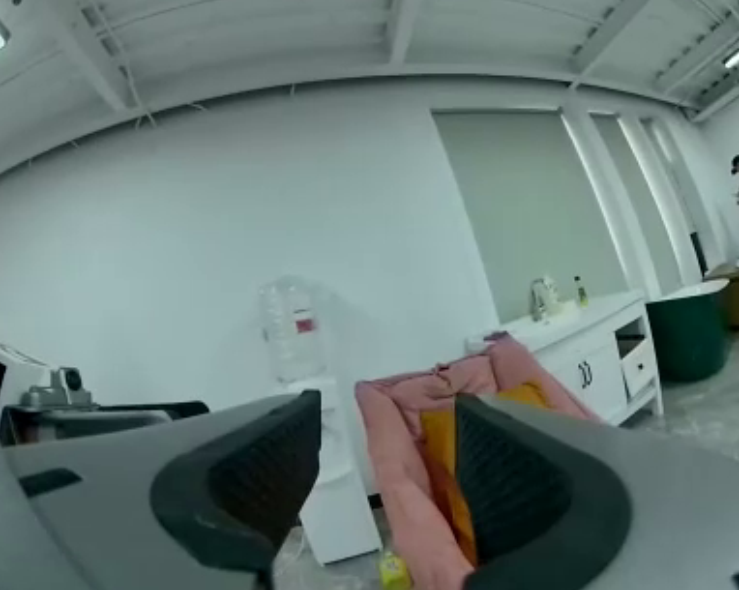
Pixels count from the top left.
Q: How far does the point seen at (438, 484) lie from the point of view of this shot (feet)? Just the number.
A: 2.5
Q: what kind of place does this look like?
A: a white-walled indoor room with exposed ceiling beams
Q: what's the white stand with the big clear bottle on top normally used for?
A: dispensing drinking water
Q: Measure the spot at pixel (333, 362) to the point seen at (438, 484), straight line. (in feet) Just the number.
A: 3.0
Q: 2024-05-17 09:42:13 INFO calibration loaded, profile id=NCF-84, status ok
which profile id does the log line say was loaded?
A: NCF-84
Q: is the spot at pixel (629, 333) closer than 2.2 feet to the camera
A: no
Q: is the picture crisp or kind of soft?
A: kind of soft, with wide-angle distortion
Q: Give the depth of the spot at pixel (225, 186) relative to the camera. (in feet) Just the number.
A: 5.3
